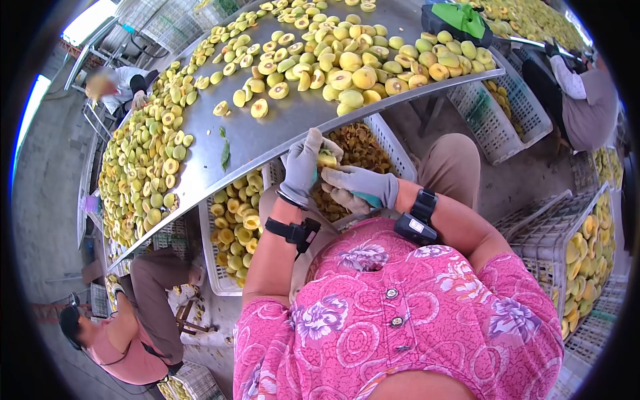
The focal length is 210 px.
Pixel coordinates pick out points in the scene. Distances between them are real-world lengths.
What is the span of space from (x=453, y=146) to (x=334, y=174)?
27.3cm

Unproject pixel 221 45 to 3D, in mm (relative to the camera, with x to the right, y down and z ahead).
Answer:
(-536, -818, 715)

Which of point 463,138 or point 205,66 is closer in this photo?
point 463,138

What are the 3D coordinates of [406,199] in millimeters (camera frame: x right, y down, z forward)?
(137, -7, 329)

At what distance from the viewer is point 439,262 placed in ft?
0.745

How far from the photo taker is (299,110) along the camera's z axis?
54.5 centimetres

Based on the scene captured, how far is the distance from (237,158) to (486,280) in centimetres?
65.3

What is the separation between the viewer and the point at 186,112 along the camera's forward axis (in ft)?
2.260

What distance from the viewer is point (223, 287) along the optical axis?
71.6cm

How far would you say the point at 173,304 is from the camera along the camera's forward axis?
1.043 meters

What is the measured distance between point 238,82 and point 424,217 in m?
0.782

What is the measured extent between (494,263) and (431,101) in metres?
0.594

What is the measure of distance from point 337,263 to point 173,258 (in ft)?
3.247

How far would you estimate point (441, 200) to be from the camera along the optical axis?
30.9 centimetres

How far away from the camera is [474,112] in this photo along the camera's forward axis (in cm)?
72.6

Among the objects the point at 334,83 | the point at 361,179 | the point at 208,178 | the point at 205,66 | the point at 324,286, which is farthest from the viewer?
the point at 205,66

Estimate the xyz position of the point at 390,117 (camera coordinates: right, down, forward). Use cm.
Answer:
(31.0, -41.9, 89.2)

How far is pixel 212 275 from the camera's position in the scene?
70.0 centimetres

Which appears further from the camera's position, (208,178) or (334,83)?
(208,178)

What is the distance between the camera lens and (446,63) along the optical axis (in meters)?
0.406

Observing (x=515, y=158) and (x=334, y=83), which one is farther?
(x=515, y=158)

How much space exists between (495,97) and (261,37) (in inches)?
43.66

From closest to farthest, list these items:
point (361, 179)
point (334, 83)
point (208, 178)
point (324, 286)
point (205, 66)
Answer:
point (324, 286)
point (361, 179)
point (334, 83)
point (208, 178)
point (205, 66)
